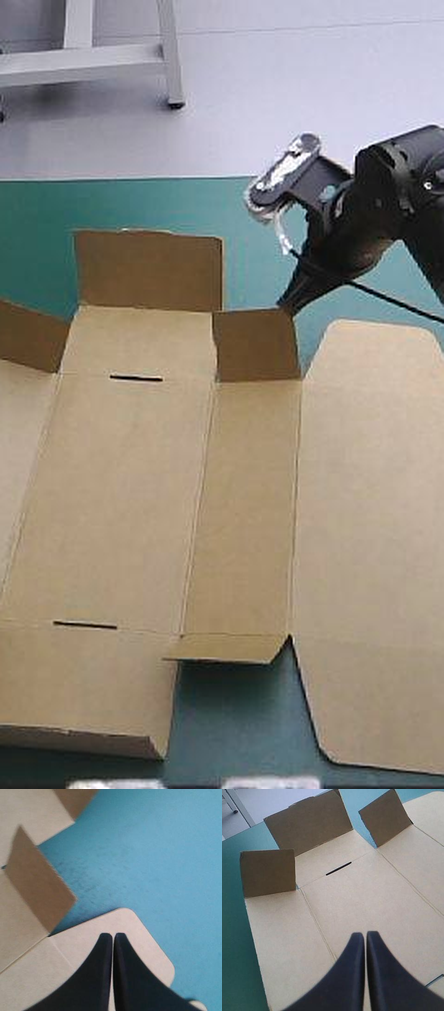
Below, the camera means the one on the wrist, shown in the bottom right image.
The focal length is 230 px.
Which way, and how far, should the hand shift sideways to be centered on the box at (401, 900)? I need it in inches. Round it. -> 3 inches to the right, approximately.
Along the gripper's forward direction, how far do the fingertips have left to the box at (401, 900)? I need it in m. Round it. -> Close to 0.27 meters.
